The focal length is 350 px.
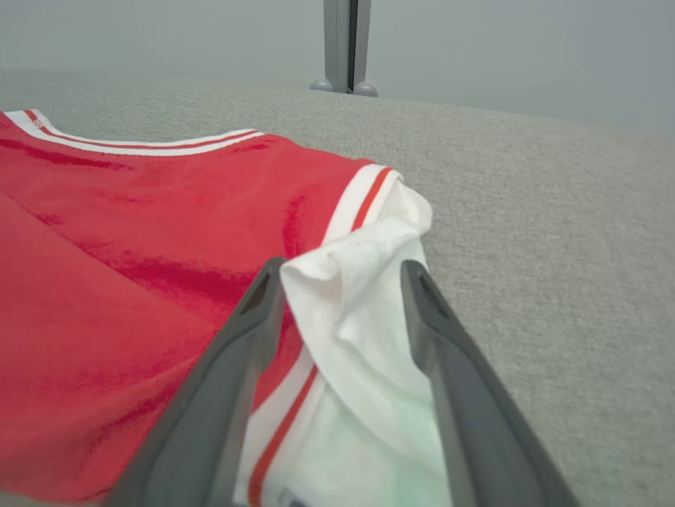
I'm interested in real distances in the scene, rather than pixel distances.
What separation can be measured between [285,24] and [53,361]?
53.4 cm

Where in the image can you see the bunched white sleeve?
[357, 302]

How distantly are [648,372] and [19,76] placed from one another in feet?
1.616

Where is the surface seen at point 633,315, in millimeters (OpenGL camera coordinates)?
(123, -26, -136)

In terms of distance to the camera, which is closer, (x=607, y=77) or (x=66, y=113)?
(x=66, y=113)

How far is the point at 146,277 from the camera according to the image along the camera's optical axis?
0.139 metres

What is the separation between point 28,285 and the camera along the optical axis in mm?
128

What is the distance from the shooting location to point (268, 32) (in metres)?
0.508

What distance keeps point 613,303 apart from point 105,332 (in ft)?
0.648

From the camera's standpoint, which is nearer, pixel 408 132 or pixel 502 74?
pixel 408 132

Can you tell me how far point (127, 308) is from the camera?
0.408ft

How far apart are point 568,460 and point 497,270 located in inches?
2.90

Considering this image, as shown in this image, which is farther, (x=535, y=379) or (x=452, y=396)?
(x=535, y=379)

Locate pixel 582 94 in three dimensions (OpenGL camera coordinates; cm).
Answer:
(35.6, 23.2, -47.6)

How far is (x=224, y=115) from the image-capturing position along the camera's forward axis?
241mm

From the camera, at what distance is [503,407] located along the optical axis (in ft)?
0.205

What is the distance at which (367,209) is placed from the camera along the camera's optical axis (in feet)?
0.471

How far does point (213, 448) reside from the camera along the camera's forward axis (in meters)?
0.060
